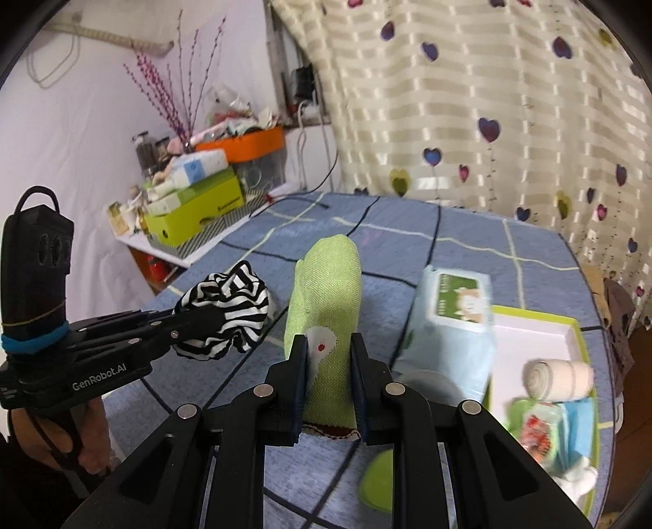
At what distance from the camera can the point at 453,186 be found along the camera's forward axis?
54.5 centimetres

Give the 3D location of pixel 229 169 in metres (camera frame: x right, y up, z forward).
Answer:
(-0.279, 0.310, 0.644)

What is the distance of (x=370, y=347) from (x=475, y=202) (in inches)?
21.27

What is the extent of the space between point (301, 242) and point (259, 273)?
0.11m

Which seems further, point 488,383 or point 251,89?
point 251,89

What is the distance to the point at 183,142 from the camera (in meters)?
0.76

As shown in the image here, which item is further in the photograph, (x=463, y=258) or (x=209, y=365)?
(x=463, y=258)

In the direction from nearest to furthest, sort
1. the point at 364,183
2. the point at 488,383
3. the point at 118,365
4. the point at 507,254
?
the point at 118,365 < the point at 488,383 < the point at 507,254 < the point at 364,183

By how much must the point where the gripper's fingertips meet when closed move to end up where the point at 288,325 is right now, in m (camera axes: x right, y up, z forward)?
(-0.022, 0.009, 0.011)

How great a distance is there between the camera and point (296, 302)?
0.15 meters

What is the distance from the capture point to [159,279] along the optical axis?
960mm

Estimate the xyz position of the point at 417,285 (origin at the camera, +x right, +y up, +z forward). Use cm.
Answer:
(12.6, -1.3, 32.8)

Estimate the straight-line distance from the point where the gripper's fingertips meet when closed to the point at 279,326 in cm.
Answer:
21.0

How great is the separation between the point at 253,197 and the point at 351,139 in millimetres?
352

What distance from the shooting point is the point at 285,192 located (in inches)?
30.75

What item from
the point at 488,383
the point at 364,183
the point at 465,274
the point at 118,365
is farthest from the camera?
the point at 364,183

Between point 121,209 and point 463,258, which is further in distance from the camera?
point 121,209

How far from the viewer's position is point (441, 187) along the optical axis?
1.801 feet

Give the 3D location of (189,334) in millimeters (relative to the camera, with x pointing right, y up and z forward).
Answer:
(-87, -37, 141)

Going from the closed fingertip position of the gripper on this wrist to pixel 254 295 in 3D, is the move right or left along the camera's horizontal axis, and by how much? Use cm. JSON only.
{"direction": "left", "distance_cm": 5.1}

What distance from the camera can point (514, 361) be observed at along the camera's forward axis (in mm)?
224

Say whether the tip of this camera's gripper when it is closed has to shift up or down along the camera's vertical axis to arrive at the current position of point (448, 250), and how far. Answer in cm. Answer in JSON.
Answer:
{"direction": "up", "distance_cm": 8.4}

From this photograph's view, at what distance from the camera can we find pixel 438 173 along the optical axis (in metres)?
0.53

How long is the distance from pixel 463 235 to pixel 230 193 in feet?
2.04

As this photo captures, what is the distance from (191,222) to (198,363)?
1.396 ft

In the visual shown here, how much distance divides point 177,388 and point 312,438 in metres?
0.19

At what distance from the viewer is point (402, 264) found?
394 millimetres
